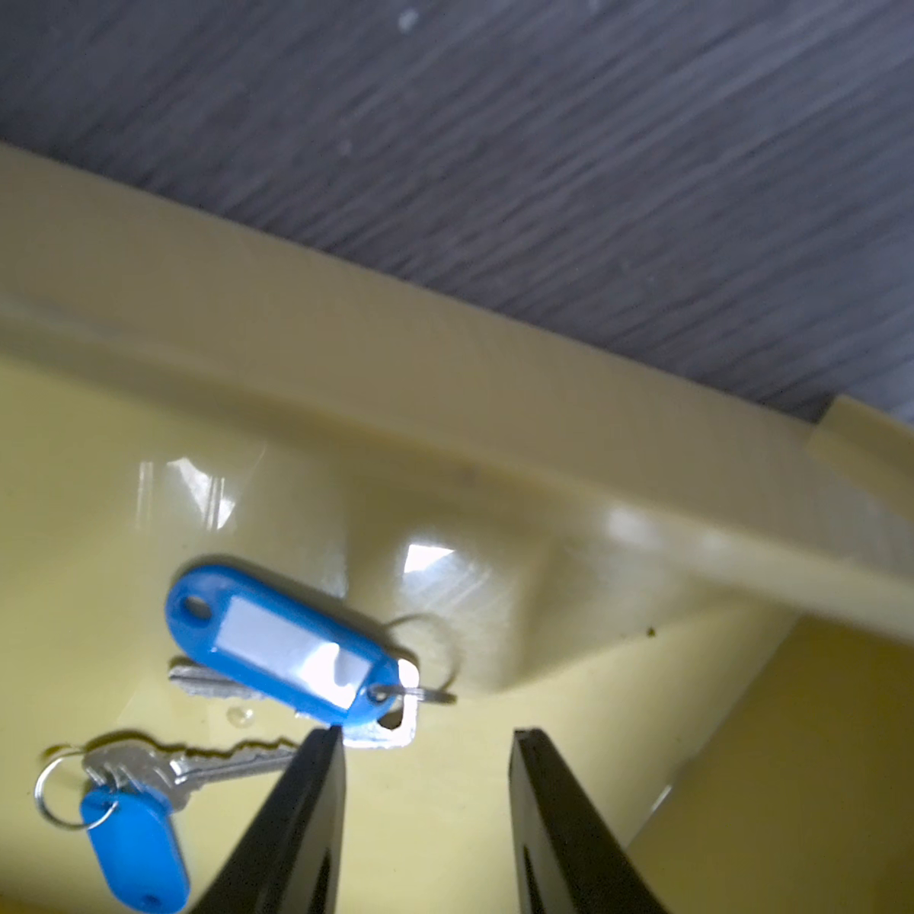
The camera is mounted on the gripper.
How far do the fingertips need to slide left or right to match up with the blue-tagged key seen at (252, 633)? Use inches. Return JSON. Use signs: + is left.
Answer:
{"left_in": 1.5}
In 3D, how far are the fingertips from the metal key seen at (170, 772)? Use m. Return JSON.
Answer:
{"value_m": 0.074}
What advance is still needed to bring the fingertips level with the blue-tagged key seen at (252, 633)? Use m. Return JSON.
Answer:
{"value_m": 0.014}
